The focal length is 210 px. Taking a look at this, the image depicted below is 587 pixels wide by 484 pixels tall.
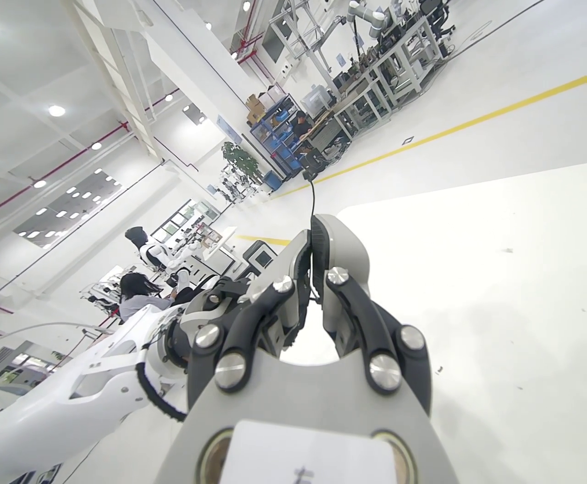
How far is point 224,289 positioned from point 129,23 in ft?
18.640

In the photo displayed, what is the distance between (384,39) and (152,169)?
6.679 metres

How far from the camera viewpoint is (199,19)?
3.985 metres

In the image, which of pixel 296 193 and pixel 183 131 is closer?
pixel 296 193

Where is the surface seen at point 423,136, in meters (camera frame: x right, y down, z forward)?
(1.255, -1.001, 2.266)

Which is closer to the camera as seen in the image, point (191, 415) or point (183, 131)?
point (191, 415)

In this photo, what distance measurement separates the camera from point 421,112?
274.6 centimetres

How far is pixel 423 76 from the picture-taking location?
10.747 feet

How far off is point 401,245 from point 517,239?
0.188m

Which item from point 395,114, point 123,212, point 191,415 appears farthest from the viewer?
point 123,212

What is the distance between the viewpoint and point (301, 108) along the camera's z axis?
446.6 centimetres

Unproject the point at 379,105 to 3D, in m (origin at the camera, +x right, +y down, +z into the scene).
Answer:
(1.240, -2.185, 3.671)

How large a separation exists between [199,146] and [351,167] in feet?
17.242

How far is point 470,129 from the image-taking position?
179.8cm

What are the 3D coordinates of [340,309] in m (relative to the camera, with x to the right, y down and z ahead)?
(0.012, 0.034, 0.082)

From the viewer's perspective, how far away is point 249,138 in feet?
15.253

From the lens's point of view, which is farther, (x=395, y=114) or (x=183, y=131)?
(x=183, y=131)

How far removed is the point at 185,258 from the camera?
2.521 m

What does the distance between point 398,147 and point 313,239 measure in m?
2.834

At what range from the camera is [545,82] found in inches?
60.53

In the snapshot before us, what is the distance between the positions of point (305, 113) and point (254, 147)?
1.421 m

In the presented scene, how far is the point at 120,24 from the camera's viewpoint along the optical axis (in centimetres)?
339.3

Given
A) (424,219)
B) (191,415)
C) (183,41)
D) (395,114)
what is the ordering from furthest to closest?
(183,41) > (395,114) > (424,219) > (191,415)
